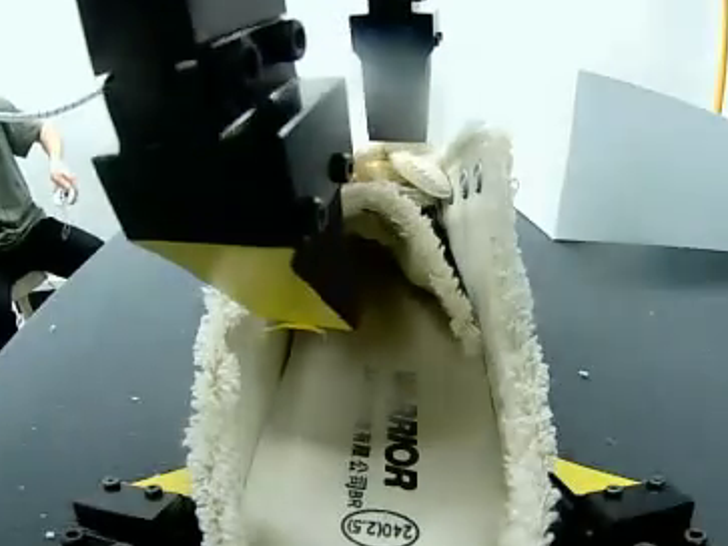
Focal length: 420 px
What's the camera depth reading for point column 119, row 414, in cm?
Approx. 14.5 centimeters.
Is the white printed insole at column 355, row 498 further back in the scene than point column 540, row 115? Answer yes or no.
No.
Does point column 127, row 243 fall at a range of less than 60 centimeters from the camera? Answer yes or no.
Yes.
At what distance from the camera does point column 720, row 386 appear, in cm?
Approx. 15.2 centimeters.
